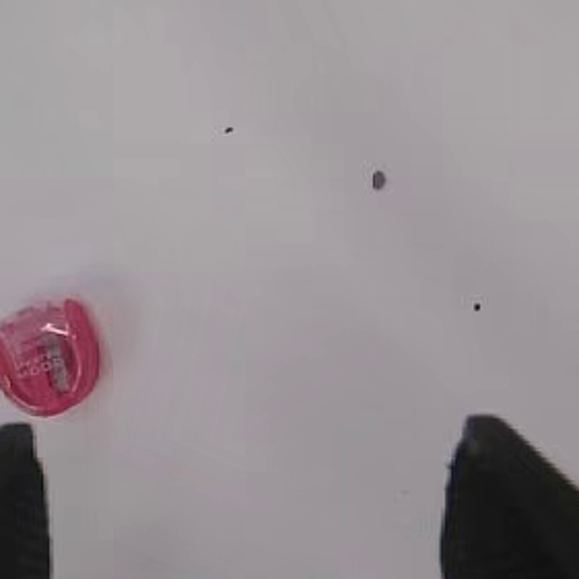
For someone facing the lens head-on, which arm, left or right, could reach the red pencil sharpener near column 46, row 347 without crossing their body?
right

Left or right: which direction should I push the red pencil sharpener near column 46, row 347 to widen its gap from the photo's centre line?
left

